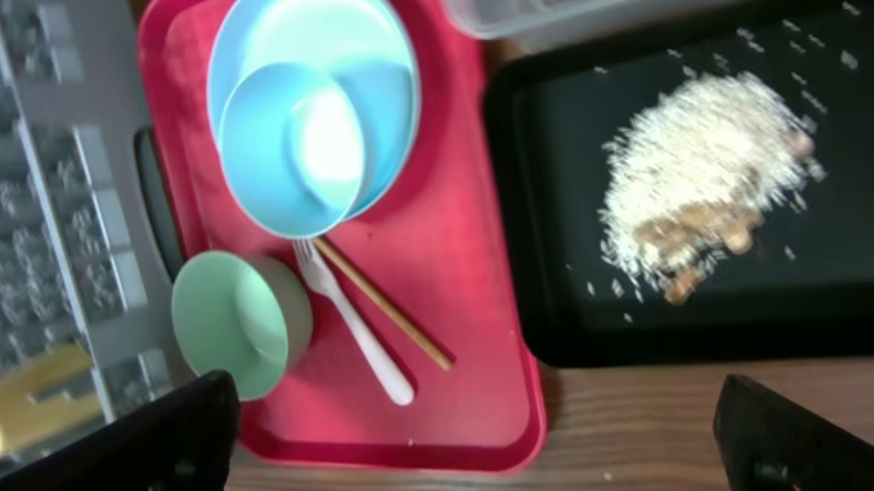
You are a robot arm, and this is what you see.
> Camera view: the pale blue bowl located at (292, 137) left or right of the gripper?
I'm going with left.
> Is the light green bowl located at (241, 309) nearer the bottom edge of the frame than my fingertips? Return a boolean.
False.
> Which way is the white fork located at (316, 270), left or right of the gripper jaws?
The white fork located at (316, 270)? left.
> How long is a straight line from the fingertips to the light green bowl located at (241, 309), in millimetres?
Looks like 402 mm.
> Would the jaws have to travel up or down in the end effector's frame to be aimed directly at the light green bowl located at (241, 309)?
Shift down.
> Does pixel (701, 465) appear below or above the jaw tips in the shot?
In the shot, pixel (701, 465) is below the jaw tips.
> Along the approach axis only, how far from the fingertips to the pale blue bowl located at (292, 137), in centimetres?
Around 30.5 cm to go.
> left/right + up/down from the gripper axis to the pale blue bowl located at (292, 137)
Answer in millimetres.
Move 146 mm left and 35 mm down.
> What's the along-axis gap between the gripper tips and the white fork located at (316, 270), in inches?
Approximately 10.5 in.
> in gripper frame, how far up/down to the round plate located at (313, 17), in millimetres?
It's 52 mm up in the gripper's frame.
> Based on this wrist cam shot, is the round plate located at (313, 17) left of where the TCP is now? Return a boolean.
True
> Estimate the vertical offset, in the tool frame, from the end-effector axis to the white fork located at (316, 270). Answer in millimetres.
Shift 133 mm down.
